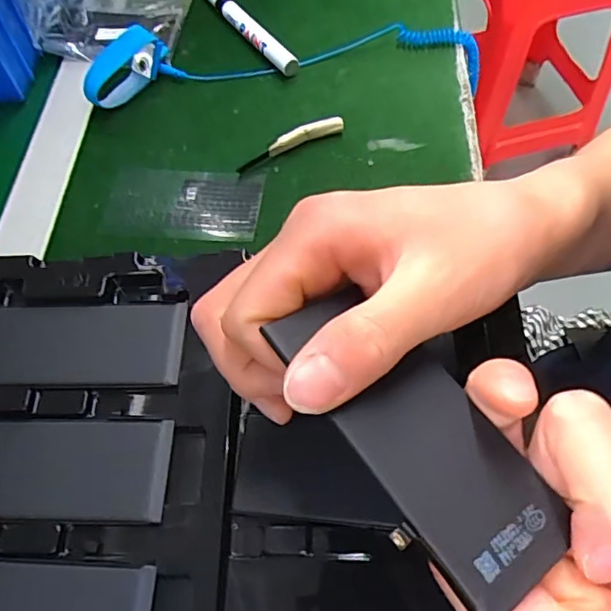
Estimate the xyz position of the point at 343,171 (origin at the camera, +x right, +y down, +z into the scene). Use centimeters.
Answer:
(2.8, -9.8, 40.6)

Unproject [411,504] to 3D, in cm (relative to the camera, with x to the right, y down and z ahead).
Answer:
(2.8, 5.3, 14.7)

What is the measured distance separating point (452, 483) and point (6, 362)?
0.758ft

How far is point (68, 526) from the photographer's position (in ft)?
0.770

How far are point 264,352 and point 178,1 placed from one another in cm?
44.2

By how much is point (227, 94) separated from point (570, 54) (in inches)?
45.16

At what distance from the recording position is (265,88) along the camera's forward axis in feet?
1.458

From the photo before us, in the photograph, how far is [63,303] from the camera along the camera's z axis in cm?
28.3

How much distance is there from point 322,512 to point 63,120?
0.366 meters

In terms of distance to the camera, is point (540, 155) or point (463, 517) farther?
point (540, 155)

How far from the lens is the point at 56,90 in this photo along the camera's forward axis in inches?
18.02

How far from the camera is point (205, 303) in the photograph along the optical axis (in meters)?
0.196

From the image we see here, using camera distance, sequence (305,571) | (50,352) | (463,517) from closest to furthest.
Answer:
(463,517)
(305,571)
(50,352)

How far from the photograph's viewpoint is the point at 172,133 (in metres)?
0.425

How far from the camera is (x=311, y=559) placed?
0.221 metres

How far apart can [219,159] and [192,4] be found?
0.634ft

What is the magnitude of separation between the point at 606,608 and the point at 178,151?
0.377 m

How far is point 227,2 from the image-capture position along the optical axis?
47.3cm

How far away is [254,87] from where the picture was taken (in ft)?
1.479

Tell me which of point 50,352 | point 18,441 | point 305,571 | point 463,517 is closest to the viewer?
point 463,517

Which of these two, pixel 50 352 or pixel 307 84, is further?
pixel 307 84

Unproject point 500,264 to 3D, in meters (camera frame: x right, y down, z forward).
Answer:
(0.061, -0.013, 0.175)

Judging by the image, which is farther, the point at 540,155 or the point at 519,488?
the point at 540,155
